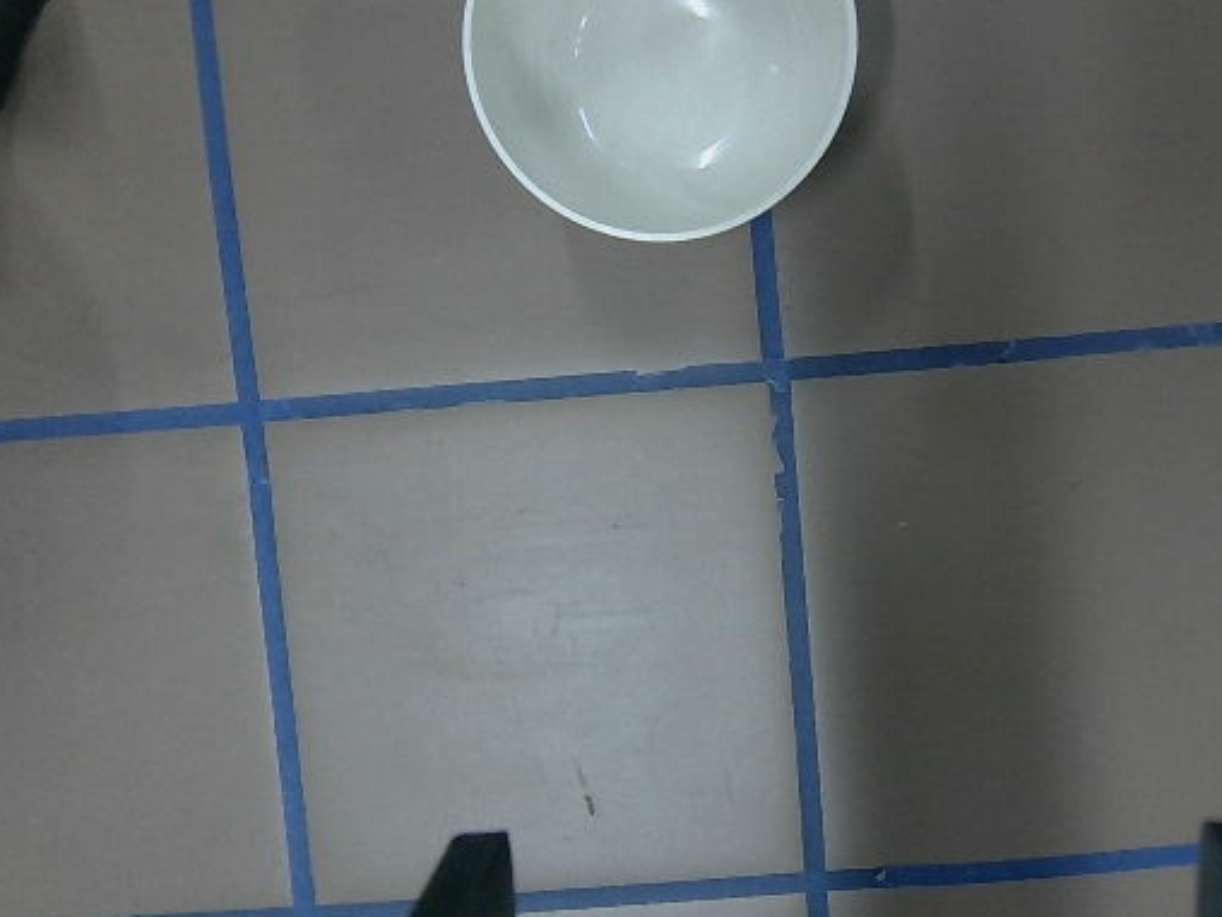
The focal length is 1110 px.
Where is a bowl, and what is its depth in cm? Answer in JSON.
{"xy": [662, 18], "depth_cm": 48.9}
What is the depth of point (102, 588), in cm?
51.6
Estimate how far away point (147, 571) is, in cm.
51.5
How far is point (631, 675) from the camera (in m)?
0.516
